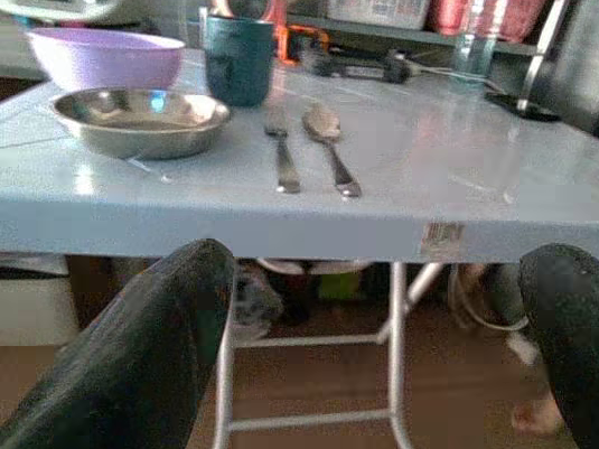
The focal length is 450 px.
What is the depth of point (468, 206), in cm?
35.6
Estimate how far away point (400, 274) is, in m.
0.803
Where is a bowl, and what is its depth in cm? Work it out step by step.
Location: (83, 58)
Edges: (38, 59), (180, 59)
Apparent span = 180 − 38 = 142 px
Physical span ≈ 13.4 cm
Distance = focal length × physical span / apparent span = 450 × 13.4 / 142 = 42.5 cm
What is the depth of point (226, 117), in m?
0.391
